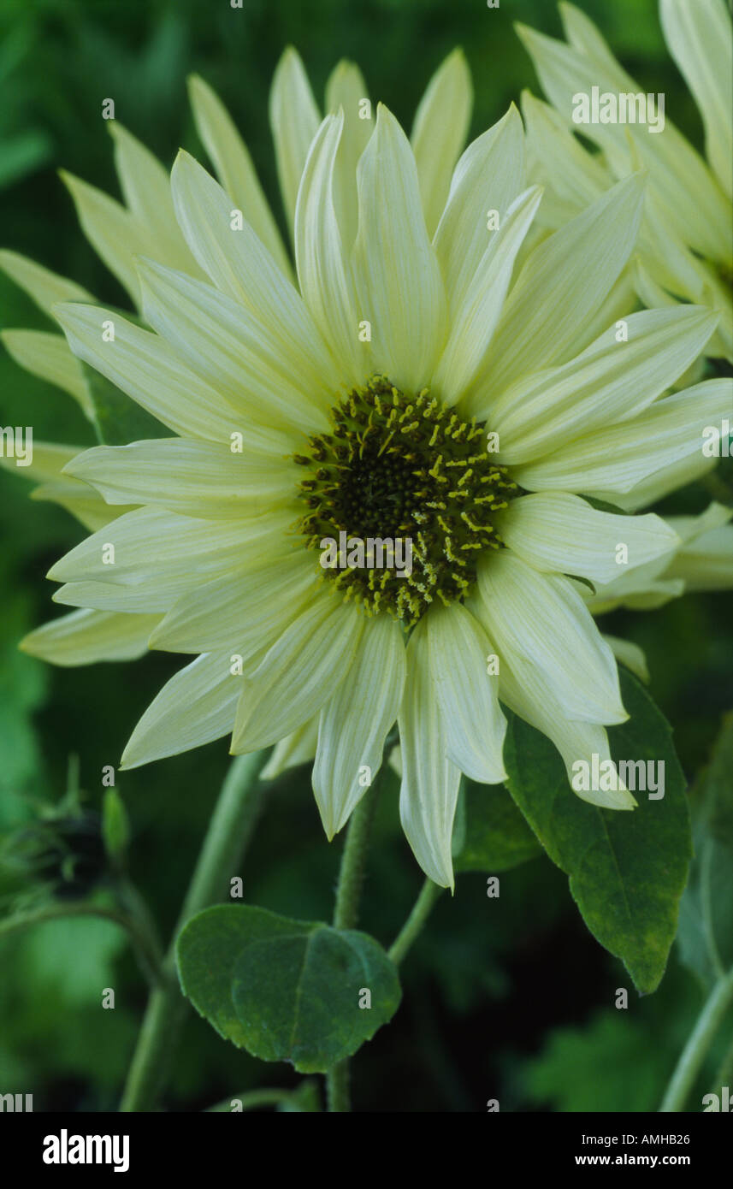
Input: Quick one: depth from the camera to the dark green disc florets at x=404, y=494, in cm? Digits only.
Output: 35.5
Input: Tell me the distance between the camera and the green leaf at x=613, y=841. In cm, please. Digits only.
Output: 33.8
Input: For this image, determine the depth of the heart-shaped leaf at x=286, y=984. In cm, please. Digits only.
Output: 35.4
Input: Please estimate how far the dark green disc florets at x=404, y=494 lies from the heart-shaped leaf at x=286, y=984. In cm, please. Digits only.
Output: 9.9
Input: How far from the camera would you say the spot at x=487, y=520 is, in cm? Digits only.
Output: 34.5
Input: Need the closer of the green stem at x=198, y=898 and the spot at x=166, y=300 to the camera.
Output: spot at x=166, y=300
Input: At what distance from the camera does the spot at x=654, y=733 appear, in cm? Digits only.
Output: 34.2
